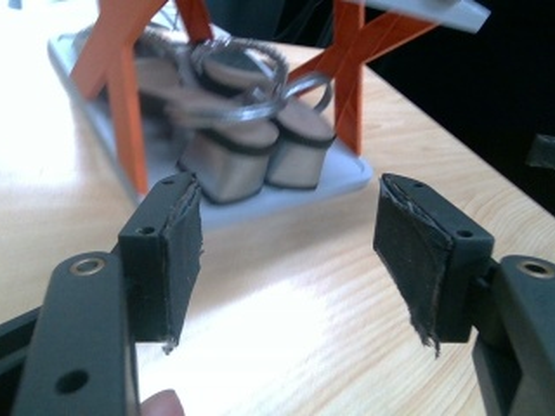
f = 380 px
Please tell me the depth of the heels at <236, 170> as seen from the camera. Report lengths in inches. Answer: Maybe 9.9 in.
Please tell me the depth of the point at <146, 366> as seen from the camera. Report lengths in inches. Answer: Maybe 7.1 in.
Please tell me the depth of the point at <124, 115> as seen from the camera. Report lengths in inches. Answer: Maybe 9.1 in.
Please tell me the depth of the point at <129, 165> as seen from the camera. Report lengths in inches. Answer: Maybe 9.4 in.
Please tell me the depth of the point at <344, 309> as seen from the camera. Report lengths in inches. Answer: Maybe 10.1 in.
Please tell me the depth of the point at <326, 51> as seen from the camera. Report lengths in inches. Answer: Maybe 15.6 in.
